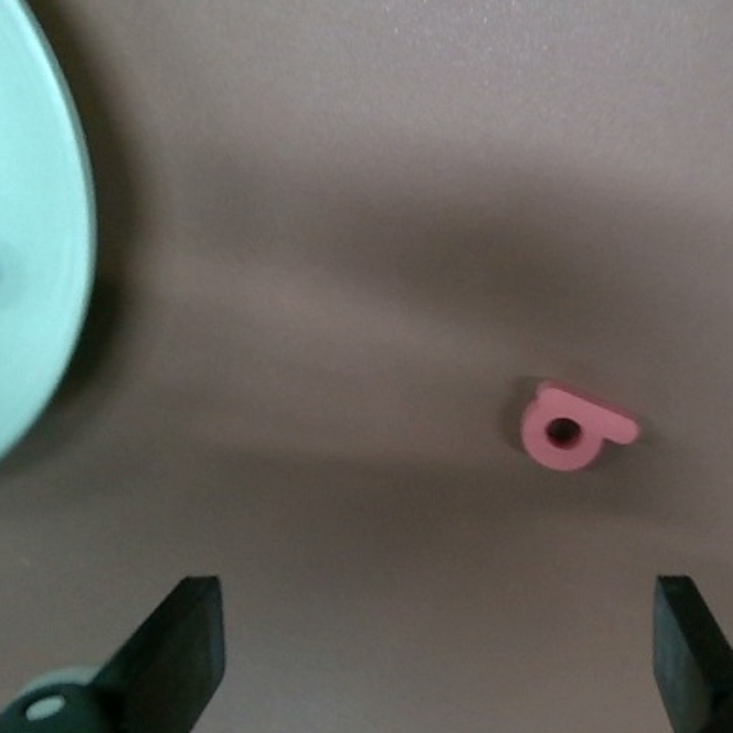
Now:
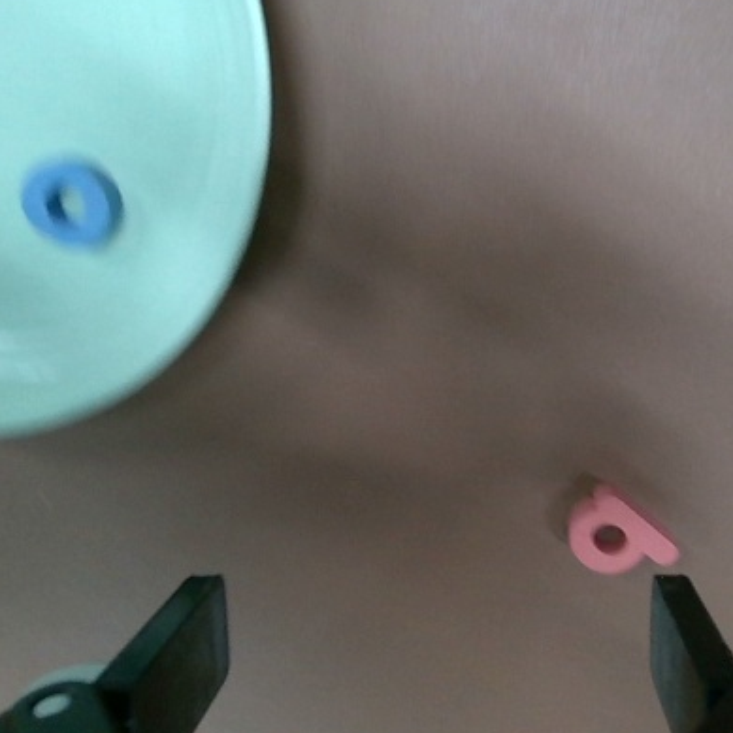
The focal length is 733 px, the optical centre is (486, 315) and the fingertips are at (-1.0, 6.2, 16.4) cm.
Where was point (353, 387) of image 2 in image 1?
[266, 362]
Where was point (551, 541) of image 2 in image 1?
[505, 453]
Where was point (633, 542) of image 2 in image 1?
[589, 429]
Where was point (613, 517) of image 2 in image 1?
[562, 410]
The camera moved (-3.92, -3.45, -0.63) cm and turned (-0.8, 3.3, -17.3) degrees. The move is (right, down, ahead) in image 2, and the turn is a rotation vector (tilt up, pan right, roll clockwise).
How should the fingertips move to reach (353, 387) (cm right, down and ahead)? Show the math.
Same point in image 1: (266, 362)
Lens distortion: small
Corrected for the turn = (266, 362) rotated by (0.8, -3.3, 17.3) degrees = (217, 277)
Disparity in x = 217 - 353 = -136 px
Pixels from centre = 217 - 486 = -269 px
Depth = (focal length * move right - pixels from centre * move ahead) / disparity = (733 * (-3.92) - (-269) * (-0.63)) / (-136) = (-2873.36 - 169.47) / (-136) = -3042.83 / (-136) = 22.4 cm
Right of the camera = (x - centre x) * depth / focal length = (353 - 486) * 22.4 / 733 = -4.1 cm
Down from the camera = (y - centre y) * depth / focal length = (387 - 315) * 22.4 / 733 = 2.2 cm
Offset = (right, down, depth) - fingertips = (-4.1, 2.2, 22.4) - (-1.0, 6.2, 16.4) = (-3.1, -4.0, 6.0) cm
Between the fingers? no
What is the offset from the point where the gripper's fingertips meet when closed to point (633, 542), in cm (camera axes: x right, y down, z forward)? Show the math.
Same point in image 1: (589, 429)
Lens distortion: small
Corrected for the turn = (589, 429) rotated by (0.8, -3.3, 17.3) degrees = (510, 437)
Disparity in x = 510 - 633 = -123 px
Pixels from centre = 510 - 486 = 24 px
Depth = (focal length * move right - pixels from centre * move ahead) / disparity = (733 * (-3.92) - 24 * (-0.63)) / (-123) = (-2873.36 - (-15.12)) / (-123) = -2858.24 / (-123) = 23.2 cm
Right of the camera = (x - centre x) * depth / focal length = (633 - 486) * 23.2 / 733 = 4.7 cm
Down from the camera = (y - centre y) * depth / focal length = (542 - 315) * 23.2 / 733 = 7.2 cm
Offset = (right, down, depth) - fingertips = (4.7, 7.2, 23.2) - (-1.0, 6.2, 16.4) = (5.7, 1.0, 6.8) cm
Between the fingers? no
